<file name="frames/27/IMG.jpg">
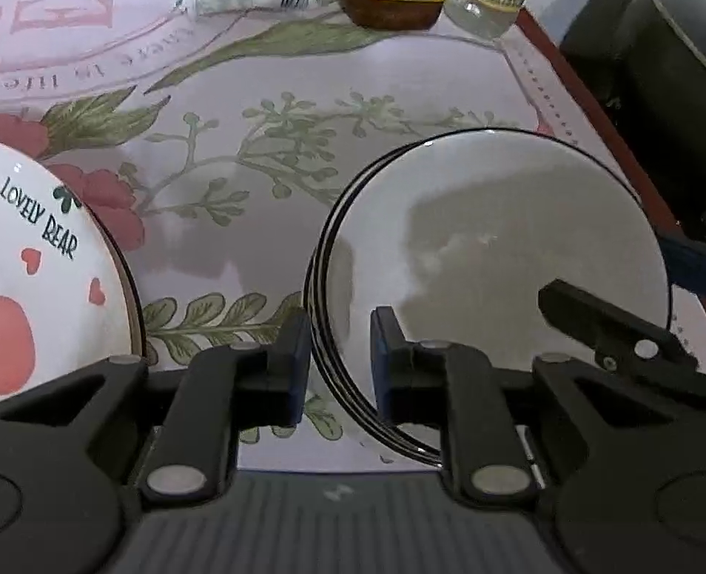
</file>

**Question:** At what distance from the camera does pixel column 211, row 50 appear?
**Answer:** 0.329 m

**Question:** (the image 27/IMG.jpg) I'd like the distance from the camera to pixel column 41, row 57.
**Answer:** 0.291 m

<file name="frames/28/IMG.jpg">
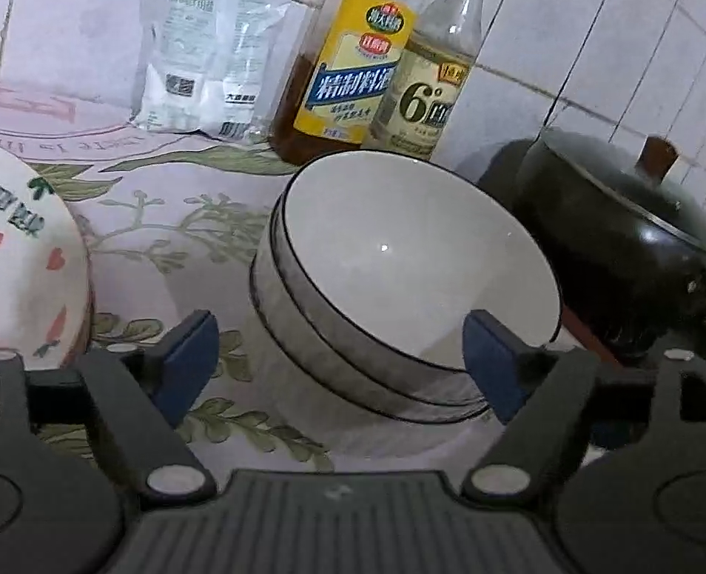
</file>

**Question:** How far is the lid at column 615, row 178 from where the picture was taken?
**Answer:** 0.471 m

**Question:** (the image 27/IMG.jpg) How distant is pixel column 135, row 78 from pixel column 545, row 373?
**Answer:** 0.302 m

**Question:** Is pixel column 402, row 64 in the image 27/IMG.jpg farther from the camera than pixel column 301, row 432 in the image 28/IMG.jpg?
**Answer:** yes

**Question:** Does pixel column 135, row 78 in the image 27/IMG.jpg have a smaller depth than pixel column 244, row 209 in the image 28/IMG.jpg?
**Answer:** yes

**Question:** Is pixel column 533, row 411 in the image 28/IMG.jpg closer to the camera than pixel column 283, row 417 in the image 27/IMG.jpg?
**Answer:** yes

